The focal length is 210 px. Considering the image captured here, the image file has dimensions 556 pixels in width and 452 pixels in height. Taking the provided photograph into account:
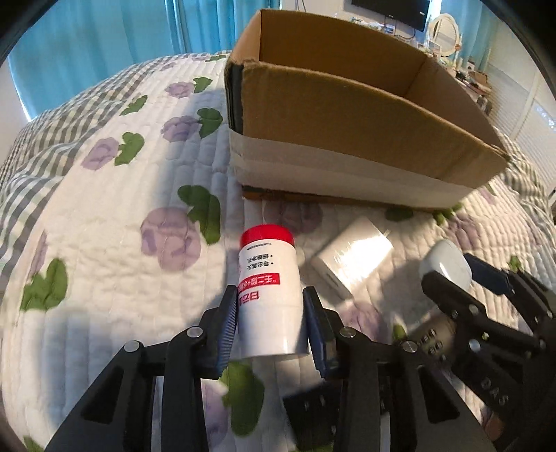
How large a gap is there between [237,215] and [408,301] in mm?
152

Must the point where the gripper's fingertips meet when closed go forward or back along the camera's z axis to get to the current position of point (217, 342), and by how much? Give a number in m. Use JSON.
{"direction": "back", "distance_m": 0.058}

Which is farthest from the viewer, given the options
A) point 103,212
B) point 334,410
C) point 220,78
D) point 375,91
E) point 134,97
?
point 220,78

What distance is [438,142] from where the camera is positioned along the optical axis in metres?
0.081

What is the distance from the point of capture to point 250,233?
12.2 centimetres

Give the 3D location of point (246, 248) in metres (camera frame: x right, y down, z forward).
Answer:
(-0.013, 0.006, 0.119)

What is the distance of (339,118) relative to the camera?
0.082 m

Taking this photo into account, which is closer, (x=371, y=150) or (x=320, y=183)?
(x=371, y=150)

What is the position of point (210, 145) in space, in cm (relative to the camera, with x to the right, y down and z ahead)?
(-5.3, -8.3, 17.3)

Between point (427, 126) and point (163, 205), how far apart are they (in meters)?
0.168

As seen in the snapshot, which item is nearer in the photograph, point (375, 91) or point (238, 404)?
point (375, 91)

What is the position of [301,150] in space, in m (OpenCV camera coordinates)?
(0.017, -0.046, 0.104)

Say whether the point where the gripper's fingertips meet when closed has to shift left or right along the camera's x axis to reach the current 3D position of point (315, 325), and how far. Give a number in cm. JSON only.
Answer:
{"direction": "right", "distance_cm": 2.0}

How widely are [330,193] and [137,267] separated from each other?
0.137 m

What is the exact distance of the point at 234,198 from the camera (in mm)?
162

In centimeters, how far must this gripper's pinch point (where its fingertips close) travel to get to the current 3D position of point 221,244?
4.6

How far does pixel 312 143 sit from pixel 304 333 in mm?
93

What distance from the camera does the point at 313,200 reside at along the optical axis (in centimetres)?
16.5

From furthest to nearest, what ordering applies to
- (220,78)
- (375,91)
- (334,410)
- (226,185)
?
(220,78)
(226,185)
(334,410)
(375,91)

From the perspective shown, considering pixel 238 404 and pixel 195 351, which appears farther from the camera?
pixel 238 404

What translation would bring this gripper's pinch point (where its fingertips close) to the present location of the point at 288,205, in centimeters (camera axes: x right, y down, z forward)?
(1.5, -6.1, 3.7)

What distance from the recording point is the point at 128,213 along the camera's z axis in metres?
0.123

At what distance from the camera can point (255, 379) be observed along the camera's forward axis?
10.8 centimetres

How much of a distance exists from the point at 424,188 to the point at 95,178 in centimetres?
25.1

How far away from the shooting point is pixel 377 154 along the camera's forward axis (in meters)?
0.100

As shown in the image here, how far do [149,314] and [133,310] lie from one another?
0.035ft

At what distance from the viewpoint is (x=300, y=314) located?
97 millimetres
